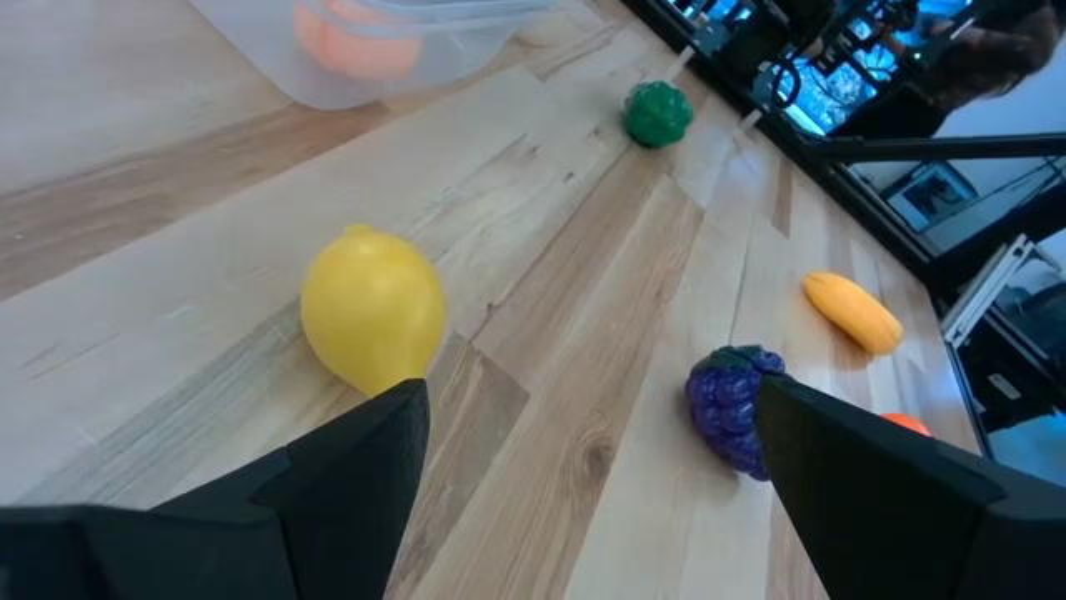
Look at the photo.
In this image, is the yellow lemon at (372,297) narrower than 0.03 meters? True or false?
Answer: false
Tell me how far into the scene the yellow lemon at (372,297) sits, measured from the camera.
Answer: 6.0 inches or so.
